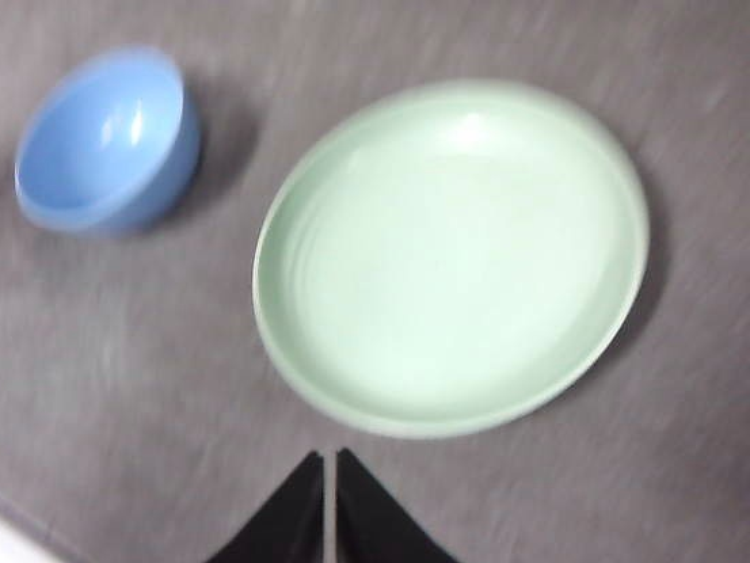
How far is the bowl located at (x=109, y=140) from my fingertips?
(A) 1.12 meters (B) 0.68 meters (C) 1.82 meters (D) 0.42 meters
Answer: (D)
